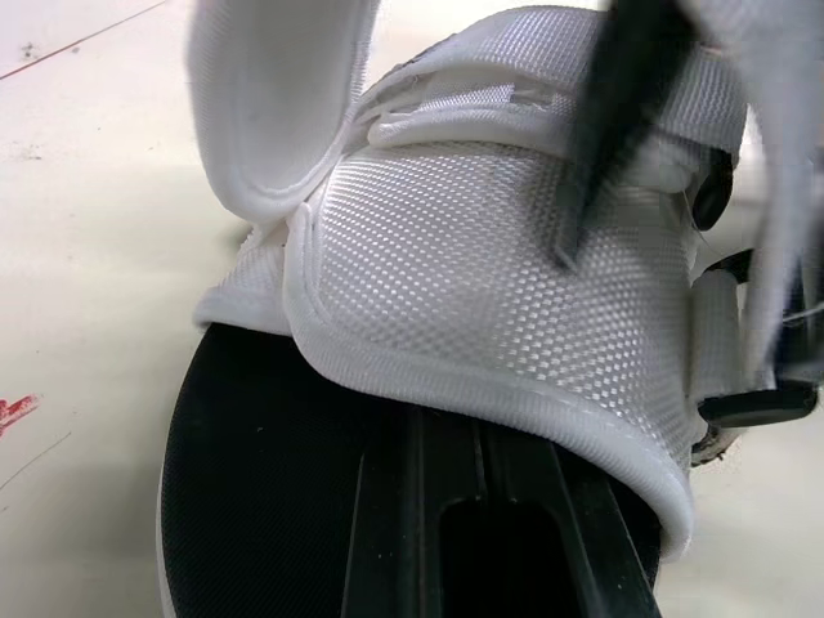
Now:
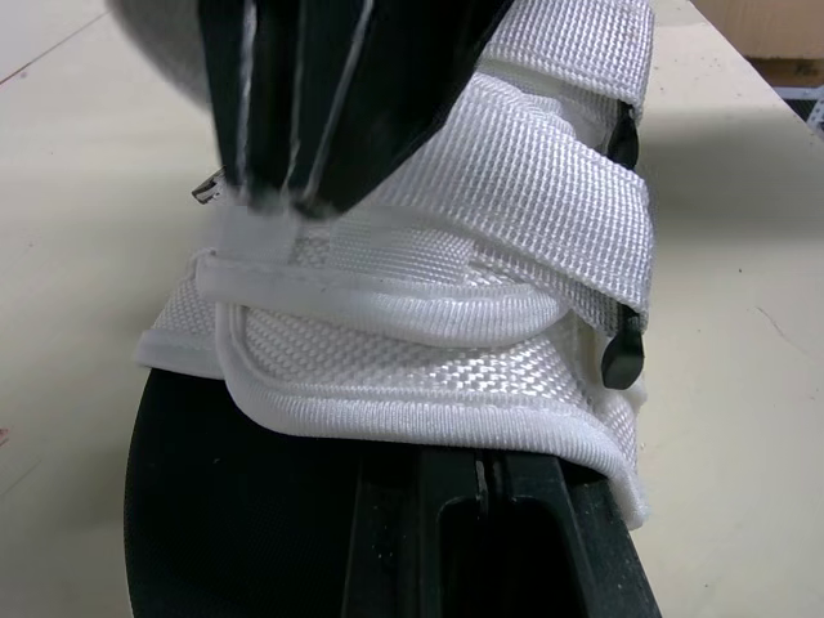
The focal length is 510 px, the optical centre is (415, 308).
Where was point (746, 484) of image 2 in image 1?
[783, 542]
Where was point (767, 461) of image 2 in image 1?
[803, 522]
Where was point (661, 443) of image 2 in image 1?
[699, 492]
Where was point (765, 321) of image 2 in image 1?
hidden
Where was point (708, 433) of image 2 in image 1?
[744, 487]
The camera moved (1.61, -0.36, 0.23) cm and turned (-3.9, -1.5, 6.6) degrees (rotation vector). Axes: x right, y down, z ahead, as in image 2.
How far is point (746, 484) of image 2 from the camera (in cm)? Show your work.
Same point in image 1: (783, 542)
Lens distortion: small
Corrected for the turn = (783, 542) rotated by (3.9, 1.5, -6.6) degrees = (816, 462)
Shift in x = 816 - 746 = 70 px
Pixels from centre = 816 - 415 = 401 px
Depth = (focal length * move right - pixels from centre * move ahead) / shift = (510 * 1.61 - 401 * 0.23) / 70 = (821.1 - 92.23) / 70 = 728.87 / 70 = 10.4 cm
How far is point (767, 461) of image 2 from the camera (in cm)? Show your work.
Same point in image 1: (803, 522)
Lens distortion: small
Corrected for the turn = (803, 522) rotated by (3.9, 1.5, -6.6) degrees = (835, 440)
Shift in x = 835 - 767 = 68 px
Pixels from centre = 835 - 415 = 420 px
Depth = (focal length * move right - pixels from centre * move ahead) / shift = (510 * 1.61 - 420 * 0.23) / 68 = (821.1 - 96.6) / 68 = 724.5 / 68 = 10.7 cm
